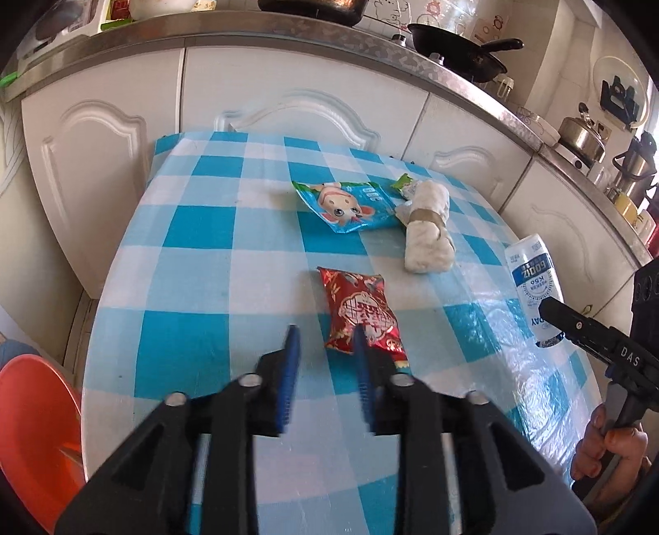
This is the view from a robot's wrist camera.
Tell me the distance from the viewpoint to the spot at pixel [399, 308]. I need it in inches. The depth is 7.4 inches.
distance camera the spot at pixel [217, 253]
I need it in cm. The camera is 17.4 centimeters from the spot at pixel [217, 253].
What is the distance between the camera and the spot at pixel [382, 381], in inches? About 3.0 inches.
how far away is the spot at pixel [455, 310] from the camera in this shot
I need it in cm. The camera is 20.4 centimeters from the spot at pixel [455, 310].
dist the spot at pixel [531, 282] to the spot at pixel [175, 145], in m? It's about 0.425 meters.
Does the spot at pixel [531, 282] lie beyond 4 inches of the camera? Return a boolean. true
